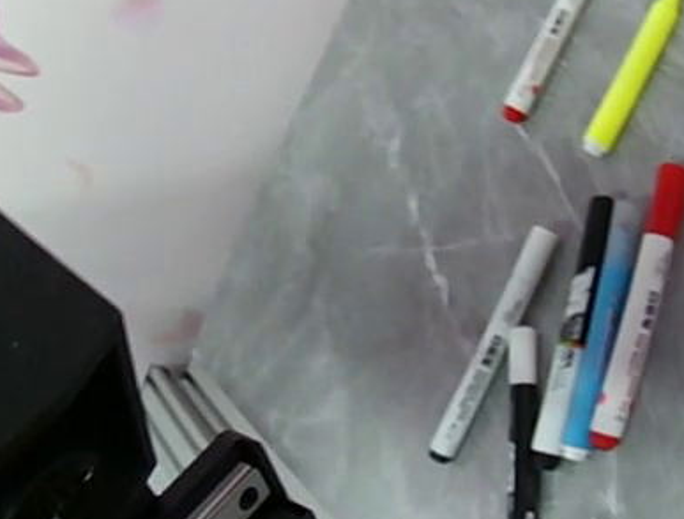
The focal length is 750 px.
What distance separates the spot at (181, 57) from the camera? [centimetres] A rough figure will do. 68cm.
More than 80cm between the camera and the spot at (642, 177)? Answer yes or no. No.
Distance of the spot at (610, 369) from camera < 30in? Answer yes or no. Yes.
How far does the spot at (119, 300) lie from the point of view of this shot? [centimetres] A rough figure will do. 73cm.
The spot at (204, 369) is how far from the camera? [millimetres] 676mm.
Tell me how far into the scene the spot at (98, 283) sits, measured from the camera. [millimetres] 710mm.
